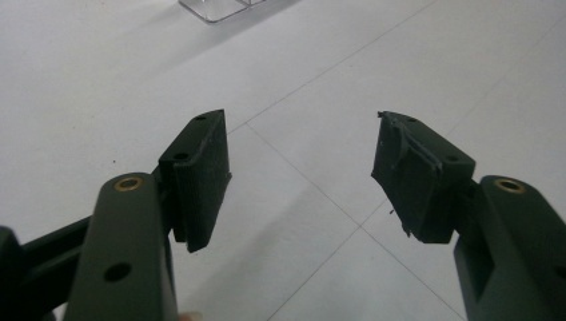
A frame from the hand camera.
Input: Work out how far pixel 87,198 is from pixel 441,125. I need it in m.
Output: 0.213 meters
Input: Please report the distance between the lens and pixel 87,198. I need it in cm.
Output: 15.3 centimeters
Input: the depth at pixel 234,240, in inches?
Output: 5.6 inches
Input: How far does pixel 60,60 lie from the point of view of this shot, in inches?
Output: 8.6 inches
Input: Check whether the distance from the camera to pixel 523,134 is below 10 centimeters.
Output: No
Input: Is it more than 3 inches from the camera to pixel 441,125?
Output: Yes
